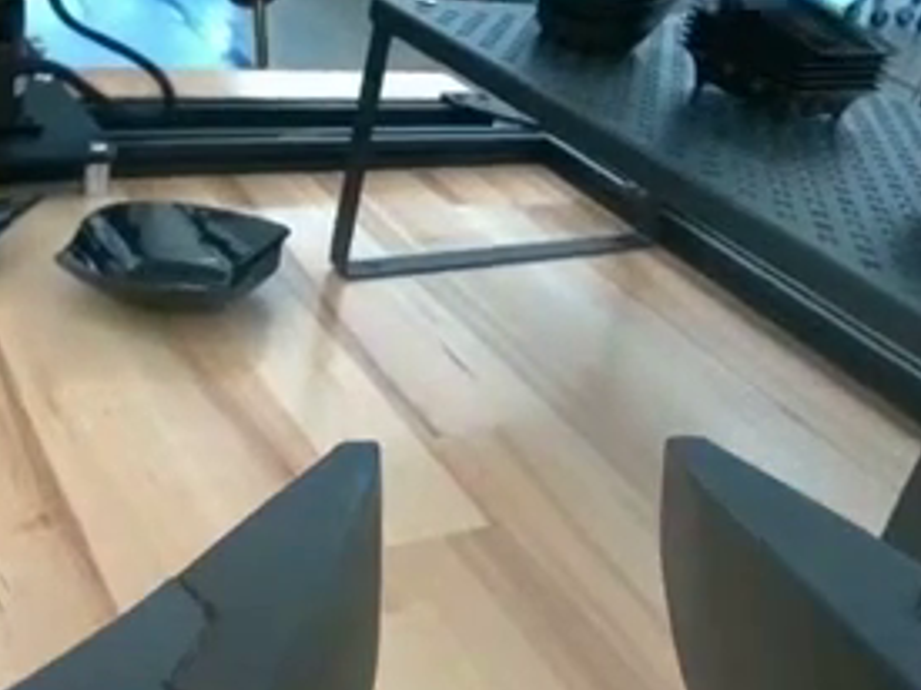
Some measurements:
how long is the thing, the small black plate at <175, 256>
=> 9.0 cm
